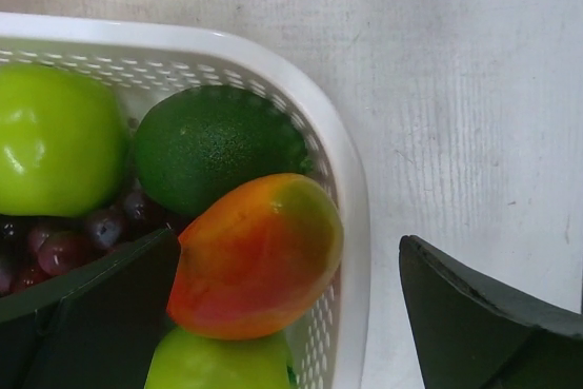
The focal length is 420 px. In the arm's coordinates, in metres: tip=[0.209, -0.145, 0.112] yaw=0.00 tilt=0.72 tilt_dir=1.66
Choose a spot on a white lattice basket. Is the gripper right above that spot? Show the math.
White lattice basket: pixel (347, 212)
Going straight down, the gripper lands at: (287, 243)
Gap right in the picture ≈ 0.021 m
Gap up in the picture ≈ 0.009 m
Picture right, in the arm's axes = (cos(yaw), sin(yaw)) = (cos(0.00), sin(0.00)) = (1.000, 0.000)
Picture up, in the arm's axes = (-sin(yaw), cos(yaw)) = (0.000, 1.000)
Move = gap right * picture right + gap up * picture up = 0.021 * (1.000, 0.000) + 0.009 * (0.000, 1.000) = (0.021, 0.009) m
Target = tip + move = (0.209, -0.145) + (0.021, 0.009) = (0.230, -0.136) m
Length of the move = sqrt(0.021^2 + 0.009^2) = 0.023 m
Lined up (within 0.02 m)? 0.023 >= 0.02, so no
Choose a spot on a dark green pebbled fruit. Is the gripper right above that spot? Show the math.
Dark green pebbled fruit: pixel (213, 143)
Going straight down, the gripper lands at: (287, 243)
Gap right in the picture ≈ -0.036 m
Gap up in the picture ≈ 0.034 m
Picture right, in the arm's axes = (cos(yaw), sin(yaw)) = (cos(0.00), sin(0.00)) = (1.000, 0.000)
Picture up, in the arm's axes = (-sin(yaw), cos(yaw)) = (0.000, 1.000)
Move = gap right * picture right + gap up * picture up = -0.036 * (1.000, 0.000) + 0.034 * (0.000, 1.000) = (-0.036, 0.034) m
Target = tip + move = (0.209, -0.145) + (-0.036, 0.034) = (0.173, -0.111) m
Length of the move = sqrt((-0.036)^2 + 0.034^2) = 0.050 m
Lined up (within 0.02 m)? 0.050 >= 0.02, so no
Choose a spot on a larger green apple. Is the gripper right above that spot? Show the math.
Larger green apple: pixel (40, 138)
Going straight down, the gripper lands at: (287, 243)
Gap right in the picture ≈ -0.110 m
Gap up in the picture ≈ 0.036 m
Picture right, in the arm's axes = (cos(yaw), sin(yaw)) = (cos(0.00), sin(0.00)) = (1.000, 0.000)
Picture up, in the arm's axes = (-sin(yaw), cos(yaw)) = (0.000, 1.000)
Move = gap right * picture right + gap up * picture up = -0.110 * (1.000, 0.000) + 0.036 * (0.000, 1.000) = (-0.110, 0.036) m
Target = tip + move = (0.209, -0.145) + (-0.110, 0.036) = (0.099, -0.109) m
Length of the move = sqrt((-0.110)^2 + 0.036^2) = 0.116 m
Lined up (within 0.02 m)? 0.116 >= 0.02, so no
